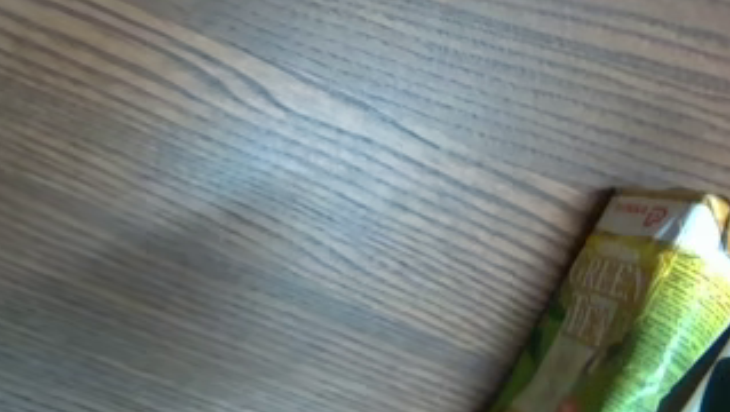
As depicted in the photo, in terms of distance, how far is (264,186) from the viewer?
0.891 ft

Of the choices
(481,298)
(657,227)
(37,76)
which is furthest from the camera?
(481,298)

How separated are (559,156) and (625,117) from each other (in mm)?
33

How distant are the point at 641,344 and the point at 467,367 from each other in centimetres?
6.9

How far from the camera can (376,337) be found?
287mm

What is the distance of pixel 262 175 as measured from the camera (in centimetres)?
27.1

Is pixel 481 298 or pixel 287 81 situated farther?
pixel 481 298

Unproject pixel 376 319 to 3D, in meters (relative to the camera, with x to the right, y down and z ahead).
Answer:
(0.003, 0.042, 0.286)

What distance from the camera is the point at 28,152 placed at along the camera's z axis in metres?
0.249

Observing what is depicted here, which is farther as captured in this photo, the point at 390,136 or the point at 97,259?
the point at 390,136

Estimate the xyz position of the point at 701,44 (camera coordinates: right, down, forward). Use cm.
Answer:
(13.9, -6.8, 31.6)

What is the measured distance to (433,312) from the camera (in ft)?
0.959

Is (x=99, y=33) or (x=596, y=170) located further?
(x=596, y=170)

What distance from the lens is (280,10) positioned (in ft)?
0.881

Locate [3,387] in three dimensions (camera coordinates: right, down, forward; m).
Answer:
(-0.125, 0.063, 0.253)

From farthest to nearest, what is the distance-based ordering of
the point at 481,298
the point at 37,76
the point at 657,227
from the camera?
the point at 481,298 → the point at 657,227 → the point at 37,76

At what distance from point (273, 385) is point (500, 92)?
14.1 cm

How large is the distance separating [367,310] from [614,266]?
91 mm

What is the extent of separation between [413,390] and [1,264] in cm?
15.7

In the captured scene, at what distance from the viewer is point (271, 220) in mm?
273

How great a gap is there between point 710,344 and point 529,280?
6.6cm

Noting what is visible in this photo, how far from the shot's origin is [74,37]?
0.819 ft

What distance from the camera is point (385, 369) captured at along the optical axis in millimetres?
289
